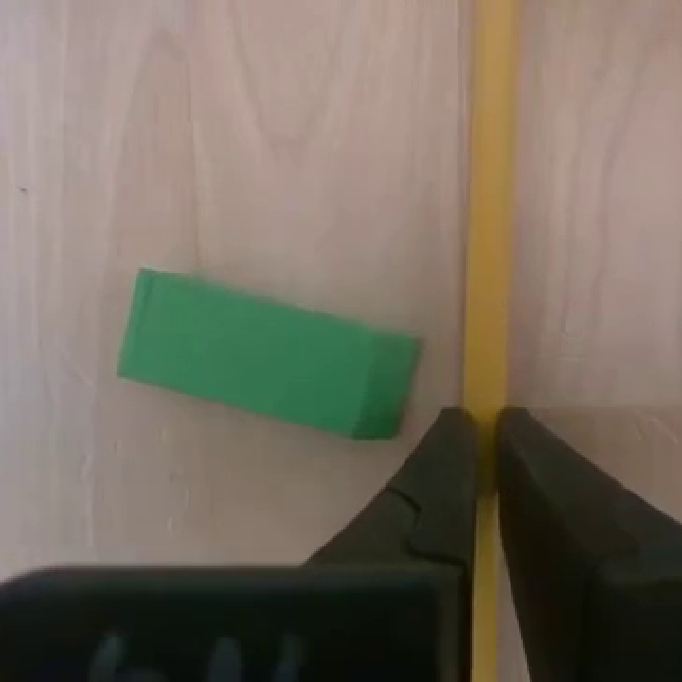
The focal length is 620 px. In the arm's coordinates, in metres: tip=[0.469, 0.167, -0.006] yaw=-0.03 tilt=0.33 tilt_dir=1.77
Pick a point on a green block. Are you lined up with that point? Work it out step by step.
Green block: pixel (228, 347)
Where the gripper would land: (493, 440)
Gap right in the image: about -0.044 m
Gap up in the image: about 0.017 m
Image right, in the arm's axes = (cos(yaw), sin(yaw)) = (cos(-0.03), sin(-0.03)) = (1.000, -0.030)
Image up, in the arm's axes = (-sin(yaw), cos(yaw)) = (0.030, 1.000)
Move = gap right * image right + gap up * image up = -0.044 * (1.000, -0.030) + 0.017 * (0.030, 1.000) = (-0.043, 0.018) m
Target = tip + move = (0.469, 0.167) + (-0.043, 0.018) = (0.426, 0.185) m
Distance to move = sqrt((-0.043)^2 + 0.018^2) = 0.047 m
Lined up (within 0.02 m)? 0.047 >= 0.02, so no
